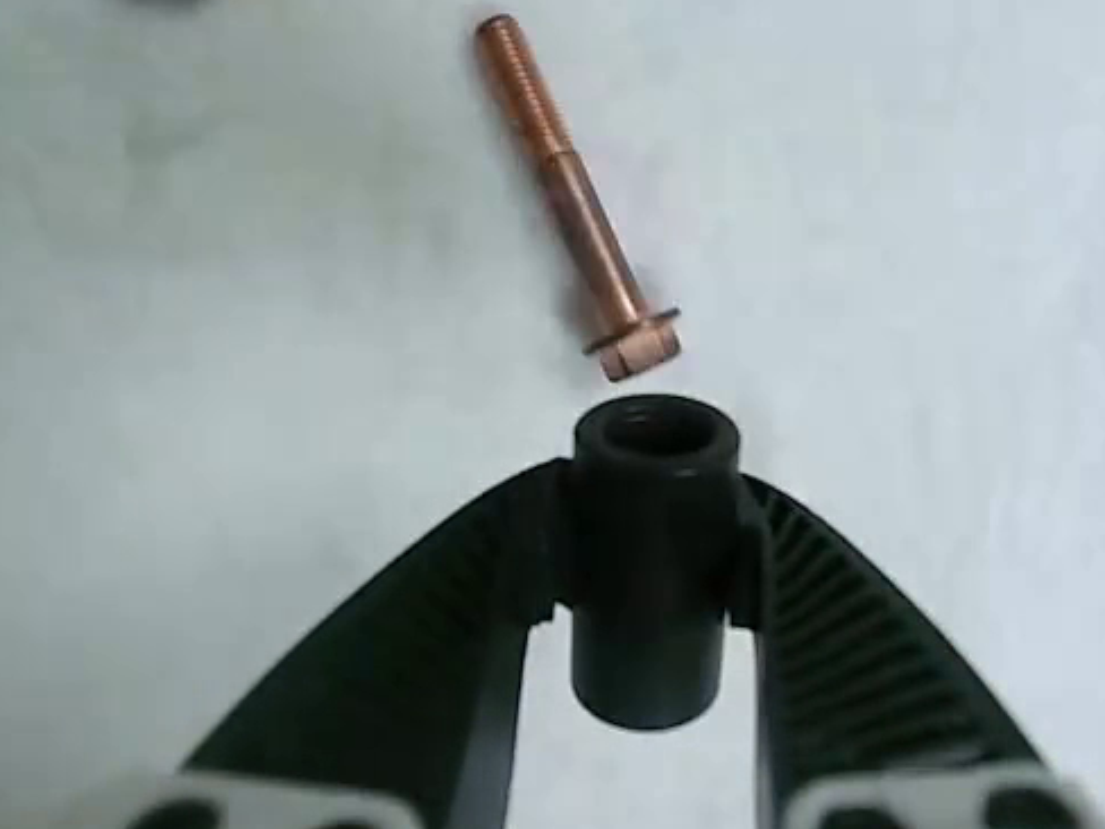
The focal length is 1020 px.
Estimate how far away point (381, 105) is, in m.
0.196
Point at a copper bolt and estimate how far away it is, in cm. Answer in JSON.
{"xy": [641, 340], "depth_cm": 18.7}
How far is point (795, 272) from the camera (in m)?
0.204
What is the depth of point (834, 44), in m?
0.201
